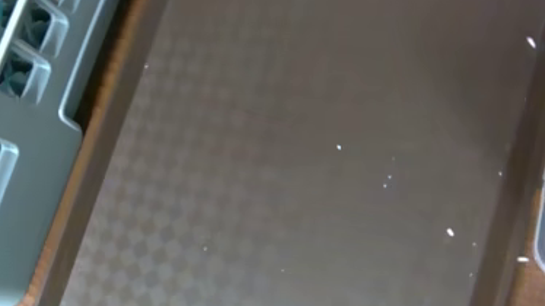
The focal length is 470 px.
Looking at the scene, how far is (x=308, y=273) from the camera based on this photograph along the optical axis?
0.304 meters

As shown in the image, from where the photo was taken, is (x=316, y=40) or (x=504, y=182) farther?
(x=316, y=40)

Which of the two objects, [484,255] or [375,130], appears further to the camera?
[375,130]

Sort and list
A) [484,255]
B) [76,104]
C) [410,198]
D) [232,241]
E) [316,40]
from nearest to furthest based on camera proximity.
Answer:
[484,255] < [410,198] < [232,241] < [316,40] < [76,104]

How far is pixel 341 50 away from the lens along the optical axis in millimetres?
341

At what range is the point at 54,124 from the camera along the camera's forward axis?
36.4 centimetres

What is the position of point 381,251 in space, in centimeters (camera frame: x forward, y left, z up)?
(29.6, -6.4, -5.9)

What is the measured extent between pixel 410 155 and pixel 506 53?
0.263ft

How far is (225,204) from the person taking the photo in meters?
0.334

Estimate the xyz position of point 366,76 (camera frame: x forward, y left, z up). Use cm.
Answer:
(33.0, -6.0, 5.0)

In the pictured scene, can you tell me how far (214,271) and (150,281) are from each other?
5.2 cm

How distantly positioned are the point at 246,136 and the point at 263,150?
0.056 ft

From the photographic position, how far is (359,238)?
11.87 inches

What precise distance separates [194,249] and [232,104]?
11.1cm

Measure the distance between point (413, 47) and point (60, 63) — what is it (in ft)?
0.849

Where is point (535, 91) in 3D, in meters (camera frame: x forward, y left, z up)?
(0.298, -0.147, 0.034)

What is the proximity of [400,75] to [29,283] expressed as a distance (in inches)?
12.94

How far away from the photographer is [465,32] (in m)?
0.319

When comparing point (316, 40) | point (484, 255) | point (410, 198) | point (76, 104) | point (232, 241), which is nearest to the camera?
point (484, 255)

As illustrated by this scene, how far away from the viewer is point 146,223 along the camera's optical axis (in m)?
0.348

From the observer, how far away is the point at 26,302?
364 millimetres

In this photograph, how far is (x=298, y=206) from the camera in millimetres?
318
